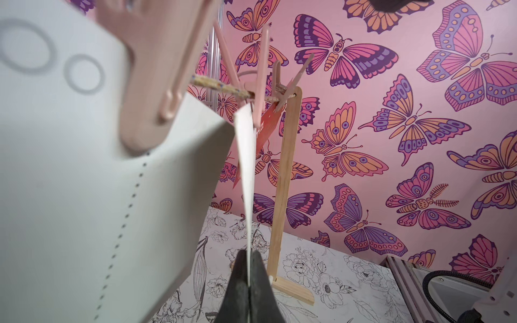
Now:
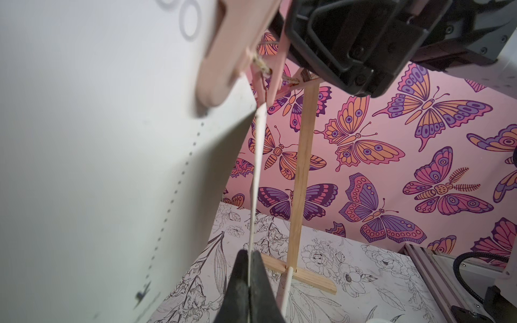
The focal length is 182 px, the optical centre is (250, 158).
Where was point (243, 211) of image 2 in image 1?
[230, 216]
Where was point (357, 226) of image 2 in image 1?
[341, 236]
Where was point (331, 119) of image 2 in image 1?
[318, 129]
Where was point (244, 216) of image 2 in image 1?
[230, 222]
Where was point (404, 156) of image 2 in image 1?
[387, 169]
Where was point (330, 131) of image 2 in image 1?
[317, 141]
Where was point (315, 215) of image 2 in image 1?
[301, 224]
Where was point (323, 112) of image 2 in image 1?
[311, 122]
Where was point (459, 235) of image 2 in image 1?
[438, 249]
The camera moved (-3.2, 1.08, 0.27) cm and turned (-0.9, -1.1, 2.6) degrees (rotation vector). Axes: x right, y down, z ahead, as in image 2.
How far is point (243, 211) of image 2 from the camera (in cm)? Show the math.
Match in image 1: (230, 216)
Lens distortion: small
With the camera's turn undone = (230, 216) rotated by (0.9, 1.1, -2.6) degrees = (236, 214)
Parallax in x = 236 - 243 = -7 px, too small to triangulate
Depth by eye ≈ 75.0 cm
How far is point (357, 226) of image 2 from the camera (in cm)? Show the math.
Match in image 1: (341, 236)
Lens distortion: small
With the camera's turn undone = (341, 236) rotated by (0.9, 1.1, -2.6) degrees = (348, 229)
Parallax in x = 348 - 357 = -9 px, too small to triangulate
Depth by eye ≈ 66.6 cm
